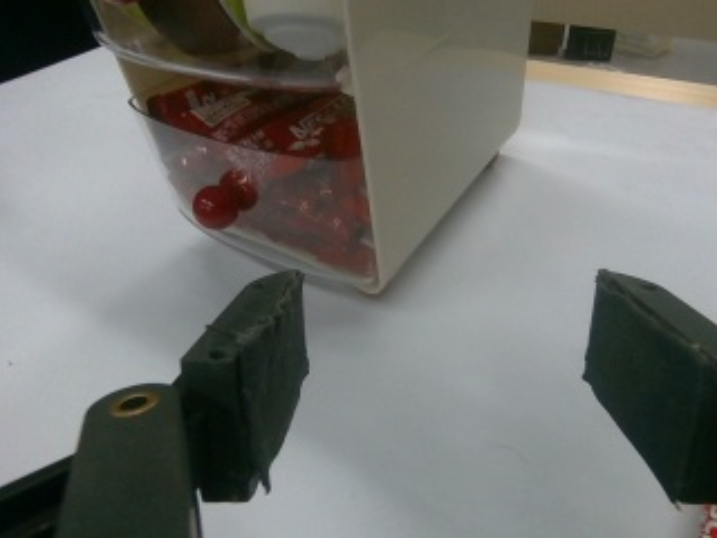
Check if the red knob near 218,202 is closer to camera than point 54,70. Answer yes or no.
Yes.
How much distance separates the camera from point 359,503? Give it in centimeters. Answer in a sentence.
The depth is 16.0 centimetres.
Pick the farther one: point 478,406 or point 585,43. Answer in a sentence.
Point 585,43 is further away.
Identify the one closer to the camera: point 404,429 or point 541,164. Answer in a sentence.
The nearer one is point 404,429.
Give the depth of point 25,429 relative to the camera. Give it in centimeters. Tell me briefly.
20.0 centimetres or so.
